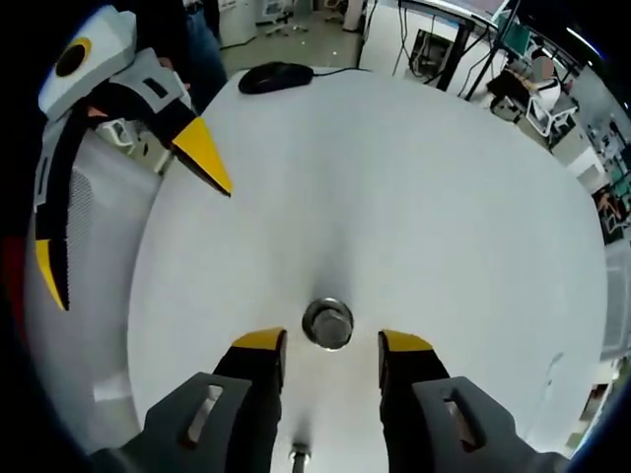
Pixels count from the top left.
<question>I'm trying to tell which is farther from the camera, the point at (193, 160) or the point at (326, 286).</question>
<answer>the point at (326, 286)</answer>
<question>Which is closer to the camera if you compare the point at (340, 391) and the point at (337, 141)?</question>
<answer>the point at (340, 391)</answer>
<question>Taking 70 millimetres as the threshold, is the point at (399, 288) beyond it from the camera?</question>
<answer>yes</answer>
<question>If I'm looking through this camera, how far away is the point at (479, 259)?</question>
<answer>approx. 170 millimetres</answer>
<question>How much distance separates the camera from the point at (411, 165)?</question>
<answer>approx. 200 millimetres</answer>
<question>How far are the point at (399, 288) and the point at (337, 141) from each other?</question>
<answer>approx. 161 millimetres</answer>
